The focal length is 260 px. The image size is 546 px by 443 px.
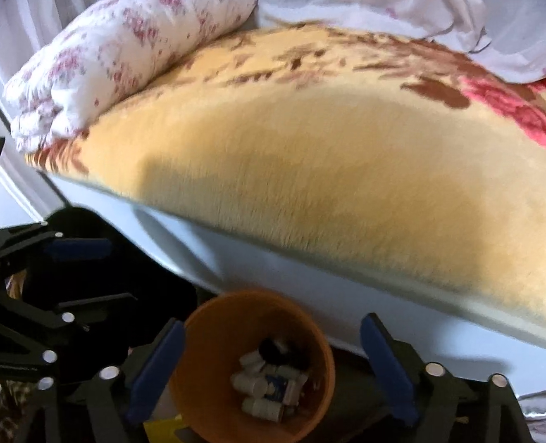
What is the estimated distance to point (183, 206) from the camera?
0.682ft

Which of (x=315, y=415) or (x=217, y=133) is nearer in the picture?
(x=217, y=133)

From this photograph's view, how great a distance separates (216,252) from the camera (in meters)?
0.364

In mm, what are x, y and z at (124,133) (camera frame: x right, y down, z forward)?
(-173, -110, 250)

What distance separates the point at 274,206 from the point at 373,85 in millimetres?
237

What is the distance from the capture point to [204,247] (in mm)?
379

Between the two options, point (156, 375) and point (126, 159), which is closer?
point (156, 375)

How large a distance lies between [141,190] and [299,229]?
0.162 metres

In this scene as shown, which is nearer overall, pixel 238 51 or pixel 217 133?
pixel 217 133

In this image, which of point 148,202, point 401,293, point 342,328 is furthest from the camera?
point 342,328

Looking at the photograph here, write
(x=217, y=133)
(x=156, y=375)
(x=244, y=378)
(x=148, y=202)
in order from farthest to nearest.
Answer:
(x=244, y=378) → (x=148, y=202) → (x=217, y=133) → (x=156, y=375)

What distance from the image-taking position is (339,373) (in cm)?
47.2

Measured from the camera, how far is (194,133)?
200 mm

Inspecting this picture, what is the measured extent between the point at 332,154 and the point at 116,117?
0.314 m

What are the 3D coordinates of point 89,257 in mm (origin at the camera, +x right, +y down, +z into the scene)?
(-150, 24, 166)

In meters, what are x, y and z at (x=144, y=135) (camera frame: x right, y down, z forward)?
(-0.135, -0.096, 0.236)

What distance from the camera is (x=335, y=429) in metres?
0.389

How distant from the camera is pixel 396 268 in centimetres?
13.4

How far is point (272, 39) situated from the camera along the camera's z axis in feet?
1.588

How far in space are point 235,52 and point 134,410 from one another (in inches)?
21.52

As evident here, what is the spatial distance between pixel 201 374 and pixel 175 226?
0.267 metres

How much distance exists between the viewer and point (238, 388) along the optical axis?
455 millimetres

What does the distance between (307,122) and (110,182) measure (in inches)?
8.75
